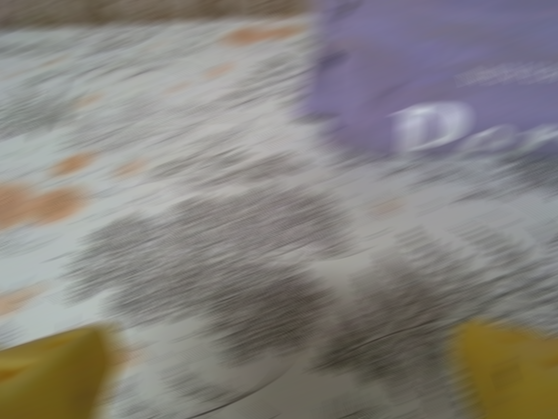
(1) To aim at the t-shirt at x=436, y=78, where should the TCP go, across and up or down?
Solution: 96 mm to the right, 56 mm up
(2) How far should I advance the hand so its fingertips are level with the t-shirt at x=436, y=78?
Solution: about 153 mm
